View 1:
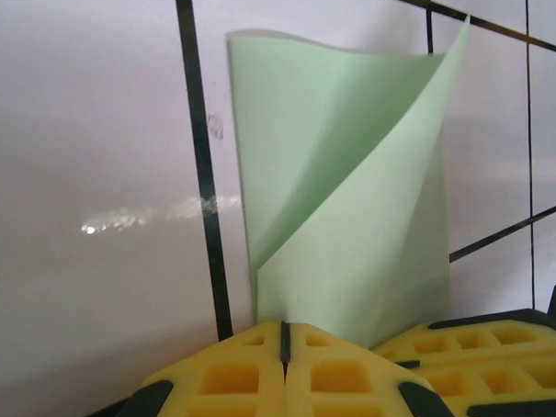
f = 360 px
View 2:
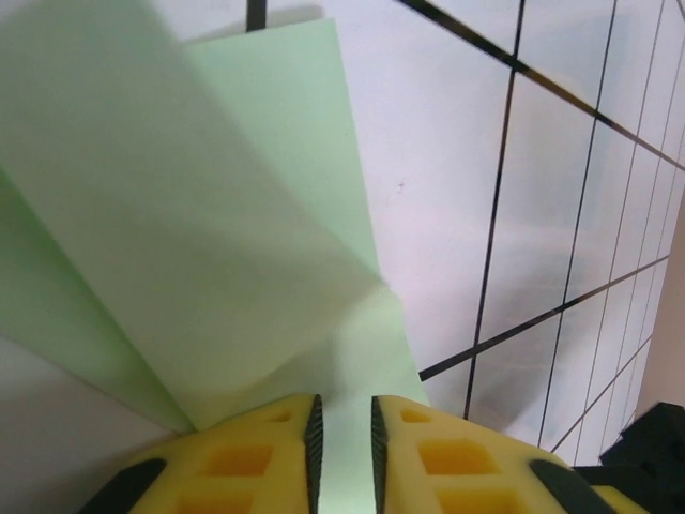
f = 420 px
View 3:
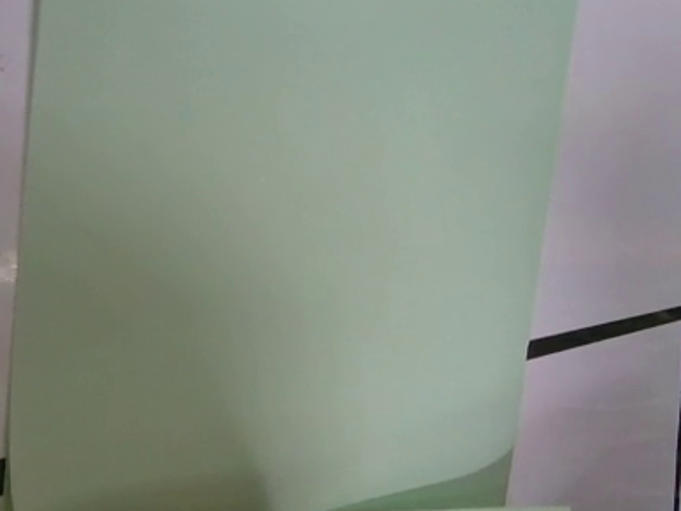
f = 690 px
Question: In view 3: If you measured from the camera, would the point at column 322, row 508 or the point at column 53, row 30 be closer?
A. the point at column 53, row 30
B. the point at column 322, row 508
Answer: A. the point at column 53, row 30

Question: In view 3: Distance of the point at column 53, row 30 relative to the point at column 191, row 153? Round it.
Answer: 2 cm.

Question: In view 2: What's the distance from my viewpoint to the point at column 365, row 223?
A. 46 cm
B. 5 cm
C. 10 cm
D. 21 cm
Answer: C. 10 cm

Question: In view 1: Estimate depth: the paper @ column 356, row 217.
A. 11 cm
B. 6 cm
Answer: A. 11 cm

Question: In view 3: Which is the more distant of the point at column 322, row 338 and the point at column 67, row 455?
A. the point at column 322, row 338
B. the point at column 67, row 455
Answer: A. the point at column 322, row 338

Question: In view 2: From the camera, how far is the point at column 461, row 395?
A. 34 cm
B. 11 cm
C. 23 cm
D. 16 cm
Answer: D. 16 cm

